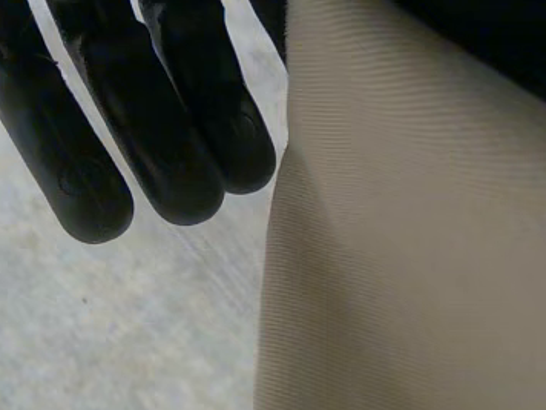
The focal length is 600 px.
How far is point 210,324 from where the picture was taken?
2.210 ft

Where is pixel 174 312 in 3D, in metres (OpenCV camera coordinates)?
(-0.110, 0.120, 0.664)

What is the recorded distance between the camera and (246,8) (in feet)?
2.418

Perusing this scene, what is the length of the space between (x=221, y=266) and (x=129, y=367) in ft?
0.493

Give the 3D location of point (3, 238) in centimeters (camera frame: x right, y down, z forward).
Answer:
(-28.4, 3.6, 62.4)

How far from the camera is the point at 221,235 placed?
69.1 centimetres

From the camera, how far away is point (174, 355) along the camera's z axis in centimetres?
65.7

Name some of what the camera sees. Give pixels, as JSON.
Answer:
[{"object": "cloth", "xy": [499, 347]}]

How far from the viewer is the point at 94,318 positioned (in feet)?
2.095

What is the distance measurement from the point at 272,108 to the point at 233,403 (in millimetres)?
347

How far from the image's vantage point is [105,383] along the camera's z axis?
0.632 meters

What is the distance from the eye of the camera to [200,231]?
685mm

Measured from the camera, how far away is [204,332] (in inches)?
26.38
